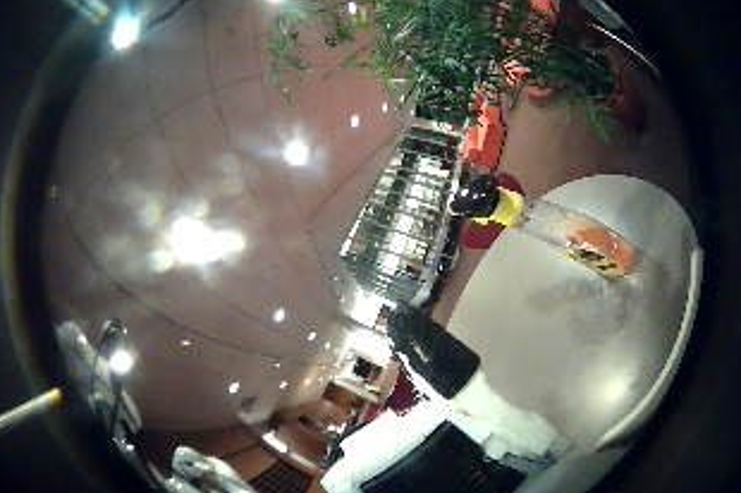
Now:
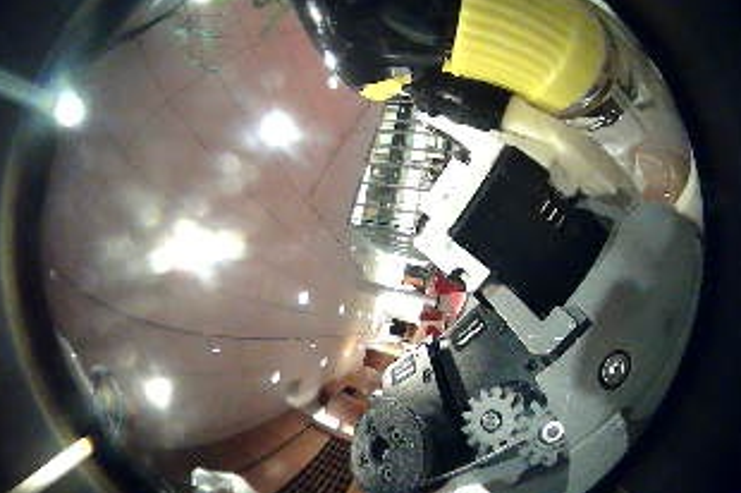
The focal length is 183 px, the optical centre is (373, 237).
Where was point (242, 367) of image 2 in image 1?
[204, 368]
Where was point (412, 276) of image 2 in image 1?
[386, 318]
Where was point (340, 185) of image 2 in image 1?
[337, 215]
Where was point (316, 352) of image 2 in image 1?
[278, 374]
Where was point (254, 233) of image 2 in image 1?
[250, 241]
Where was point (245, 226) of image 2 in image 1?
[243, 232]
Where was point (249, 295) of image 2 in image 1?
[229, 299]
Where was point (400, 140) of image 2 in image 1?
[400, 186]
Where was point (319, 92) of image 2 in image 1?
[341, 125]
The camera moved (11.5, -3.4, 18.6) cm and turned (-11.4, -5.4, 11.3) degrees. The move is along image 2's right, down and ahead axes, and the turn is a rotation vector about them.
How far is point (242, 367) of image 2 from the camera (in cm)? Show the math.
In image 1: (204, 368)
Lens distortion: too large to triangulate
Estimated depth ≈ 204.6 cm
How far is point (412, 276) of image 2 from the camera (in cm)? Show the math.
In image 1: (386, 318)
Lens distortion: small
Without the rotation = (386, 318) rotated by (11.4, 5.4, -11.3) degrees = (414, 273)
Parallax in y = 273 - 276 = -3 px, too small to triangulate
Estimated depth ≈ 533.8 cm
